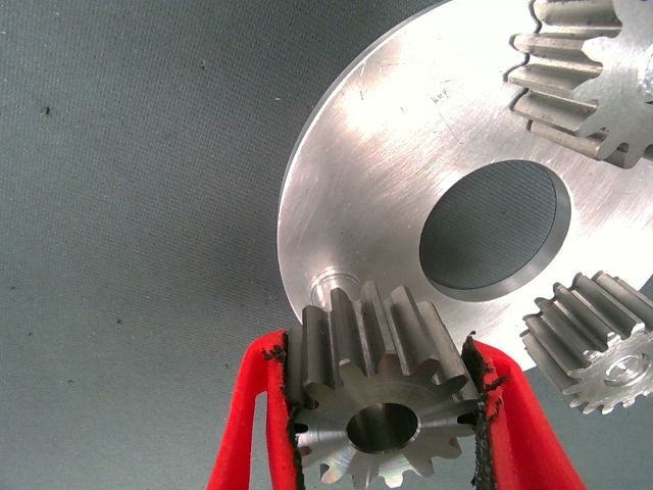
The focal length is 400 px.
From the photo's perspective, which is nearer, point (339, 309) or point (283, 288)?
point (339, 309)

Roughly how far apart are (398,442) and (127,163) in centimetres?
9.7

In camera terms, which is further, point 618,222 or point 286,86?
point 618,222

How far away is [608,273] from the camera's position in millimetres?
141

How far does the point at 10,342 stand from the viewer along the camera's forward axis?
13.0 cm

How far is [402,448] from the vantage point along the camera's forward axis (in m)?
0.09

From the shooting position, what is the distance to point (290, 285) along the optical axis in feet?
0.41

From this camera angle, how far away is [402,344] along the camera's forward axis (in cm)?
8.0

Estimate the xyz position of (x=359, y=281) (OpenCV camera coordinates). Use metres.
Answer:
(0.008, 0.010, 0.123)

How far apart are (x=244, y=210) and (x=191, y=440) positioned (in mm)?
109

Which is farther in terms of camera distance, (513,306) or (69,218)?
(513,306)

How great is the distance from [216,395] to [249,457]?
0.10 metres

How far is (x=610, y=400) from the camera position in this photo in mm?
130

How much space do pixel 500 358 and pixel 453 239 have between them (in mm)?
56

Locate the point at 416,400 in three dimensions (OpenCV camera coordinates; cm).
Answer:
(1.7, 3.0, 7.9)

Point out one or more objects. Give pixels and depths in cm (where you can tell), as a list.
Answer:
- plate [388,152]: 10.5 cm
- bare peg [329,281]

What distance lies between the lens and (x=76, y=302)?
0.13 metres

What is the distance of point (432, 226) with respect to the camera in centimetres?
12.8
